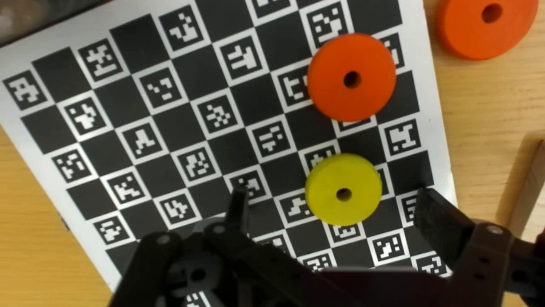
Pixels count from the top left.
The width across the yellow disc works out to 3.7cm.
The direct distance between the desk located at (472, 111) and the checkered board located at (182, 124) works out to 14.0cm.
